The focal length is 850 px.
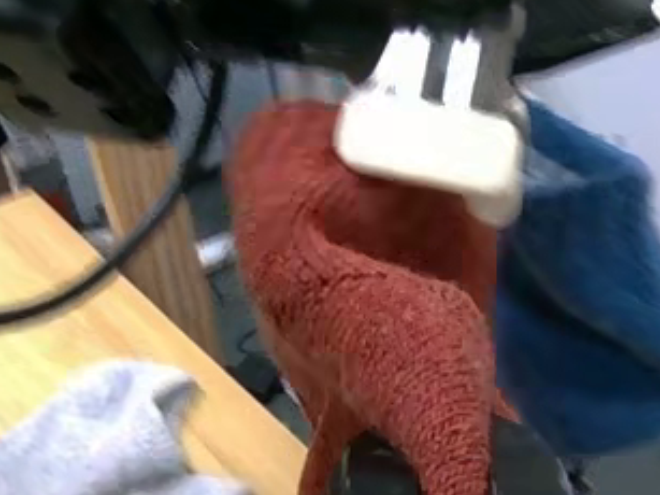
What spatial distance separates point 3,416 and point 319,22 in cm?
32.1

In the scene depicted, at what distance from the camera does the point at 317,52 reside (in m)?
0.142

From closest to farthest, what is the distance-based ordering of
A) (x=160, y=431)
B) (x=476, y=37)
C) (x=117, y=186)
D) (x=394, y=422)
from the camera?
1. (x=394, y=422)
2. (x=476, y=37)
3. (x=160, y=431)
4. (x=117, y=186)

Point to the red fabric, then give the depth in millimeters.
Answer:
(392,356), 82 millimeters

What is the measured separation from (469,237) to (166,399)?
29.3 cm

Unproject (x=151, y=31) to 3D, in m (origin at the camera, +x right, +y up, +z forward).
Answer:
(-0.027, 0.033, 0.134)

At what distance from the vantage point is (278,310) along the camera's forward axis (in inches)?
3.73

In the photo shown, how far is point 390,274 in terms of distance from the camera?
0.091 metres

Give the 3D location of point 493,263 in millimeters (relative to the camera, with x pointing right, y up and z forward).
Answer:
(22, -2, 115)

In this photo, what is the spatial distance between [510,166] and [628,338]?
0.172ft

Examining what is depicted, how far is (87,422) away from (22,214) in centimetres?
23.7

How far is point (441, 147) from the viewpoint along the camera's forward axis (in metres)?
0.104

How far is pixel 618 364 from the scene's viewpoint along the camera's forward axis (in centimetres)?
14.4

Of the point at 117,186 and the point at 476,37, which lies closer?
the point at 476,37

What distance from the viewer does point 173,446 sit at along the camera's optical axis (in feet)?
1.132

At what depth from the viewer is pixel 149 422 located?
1.167ft

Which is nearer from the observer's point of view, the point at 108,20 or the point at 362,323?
the point at 362,323

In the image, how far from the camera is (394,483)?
0.237 feet
